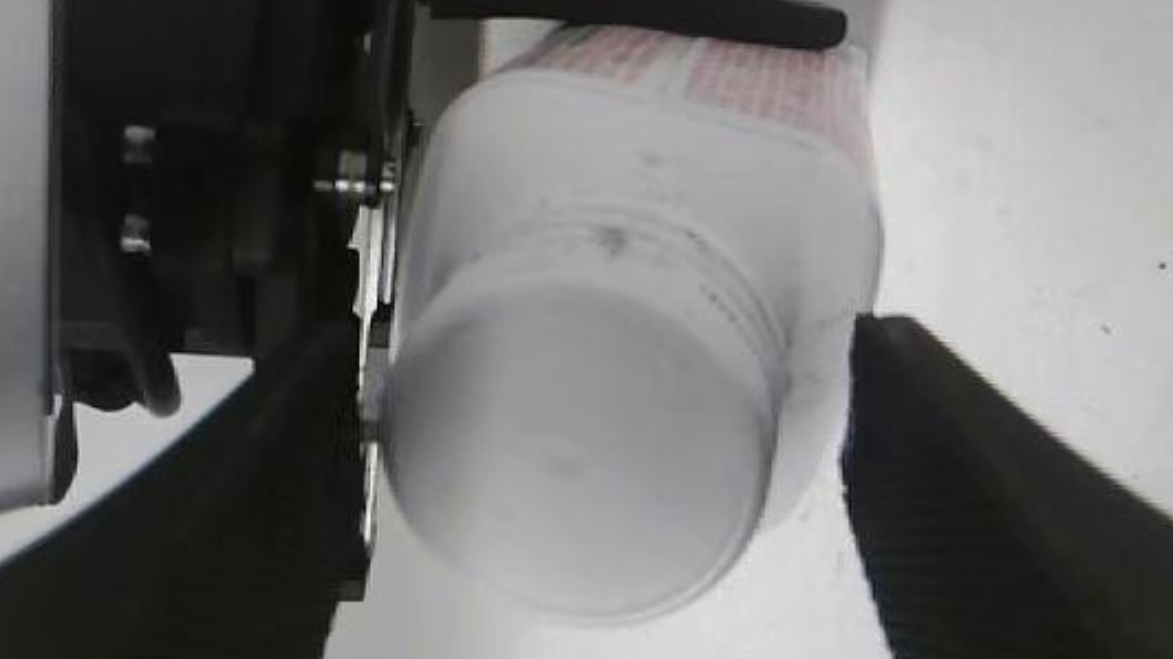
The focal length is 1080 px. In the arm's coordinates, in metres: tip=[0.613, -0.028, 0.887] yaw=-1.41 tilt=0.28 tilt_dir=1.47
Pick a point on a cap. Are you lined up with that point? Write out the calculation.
Cap: at (578, 446)
Spot straight below the gripper: (606, 400)
Error right in the picture ≈ 0.003 m
Error up in the picture ≈ 0.007 m (measured parallel to the ground, though from here the point appears below the landing spot)
Picture right, in the arm's axes = (cos(yaw), sin(yaw)) = (cos(-1.41), sin(-1.41)) = (0.160, -0.987)
Picture up, in the arm's axes = (-sin(yaw), cos(yaw)) = (0.987, 0.160)
Move = error right · picture right + error up · picture up = 0.003 · (0.160, -0.987) + 0.007 · (0.987, 0.160) = (0.007, -0.002) m
New position = tip + move = (0.613, -0.028) + (0.007, -0.002) = (0.620, -0.030) m
Length of the move = √(0.007² + (-0.002)²) = 0.007 m
Lined up (within 0.02 m)? 0.007 < 0.02, so yes
